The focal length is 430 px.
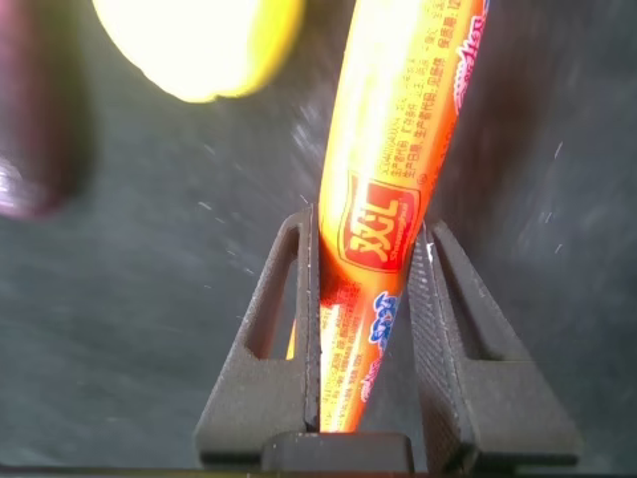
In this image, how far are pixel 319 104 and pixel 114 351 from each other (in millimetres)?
205

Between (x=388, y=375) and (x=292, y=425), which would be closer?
(x=292, y=425)

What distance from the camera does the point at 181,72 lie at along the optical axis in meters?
0.144

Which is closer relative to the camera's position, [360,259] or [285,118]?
[360,259]

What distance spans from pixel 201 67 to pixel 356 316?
0.310 ft

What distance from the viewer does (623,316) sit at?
0.168 metres

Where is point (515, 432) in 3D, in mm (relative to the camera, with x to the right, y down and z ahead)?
(32, 32, 69)

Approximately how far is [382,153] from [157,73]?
0.091m

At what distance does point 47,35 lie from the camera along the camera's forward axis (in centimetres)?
19.8

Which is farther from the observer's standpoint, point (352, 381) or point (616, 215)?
point (616, 215)

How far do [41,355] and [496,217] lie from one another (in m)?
0.306

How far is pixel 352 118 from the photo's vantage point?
4.07 inches

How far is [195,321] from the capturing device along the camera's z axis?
243 millimetres

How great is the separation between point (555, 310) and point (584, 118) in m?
0.077

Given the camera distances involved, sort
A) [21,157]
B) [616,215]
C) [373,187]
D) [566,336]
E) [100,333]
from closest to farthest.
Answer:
[373,187], [616,215], [566,336], [21,157], [100,333]

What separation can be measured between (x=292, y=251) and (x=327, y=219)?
1.3 centimetres

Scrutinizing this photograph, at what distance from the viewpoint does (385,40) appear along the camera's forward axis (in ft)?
0.310

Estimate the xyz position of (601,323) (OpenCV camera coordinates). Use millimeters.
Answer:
(116, 34, 171)

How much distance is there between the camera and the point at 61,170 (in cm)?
21.6

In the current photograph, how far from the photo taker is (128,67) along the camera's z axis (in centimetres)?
20.1

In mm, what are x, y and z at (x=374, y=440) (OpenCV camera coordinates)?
(8, 29, 62)

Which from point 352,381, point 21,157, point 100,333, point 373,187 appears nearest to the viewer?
point 373,187

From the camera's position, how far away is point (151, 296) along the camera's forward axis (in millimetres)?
247
